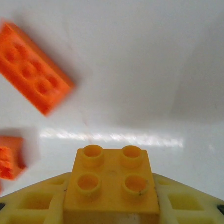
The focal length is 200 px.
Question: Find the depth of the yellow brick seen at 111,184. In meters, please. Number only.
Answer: 0.070

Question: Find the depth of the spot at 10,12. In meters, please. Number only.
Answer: 0.137

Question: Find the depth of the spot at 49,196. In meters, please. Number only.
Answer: 0.071

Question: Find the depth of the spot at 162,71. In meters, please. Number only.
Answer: 0.129

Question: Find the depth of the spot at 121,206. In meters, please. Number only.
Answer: 0.062

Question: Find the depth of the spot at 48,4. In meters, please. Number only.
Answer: 0.131

